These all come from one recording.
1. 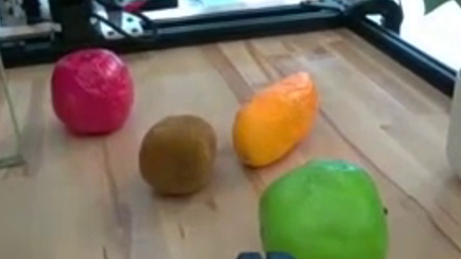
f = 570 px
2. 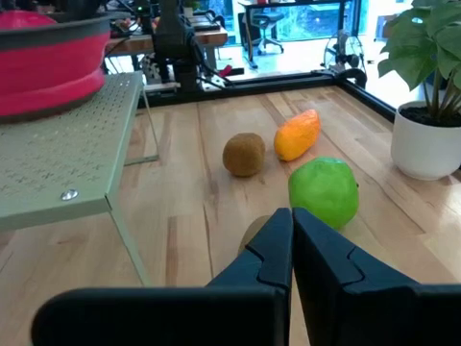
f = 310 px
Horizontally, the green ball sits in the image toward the right.
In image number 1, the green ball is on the right.
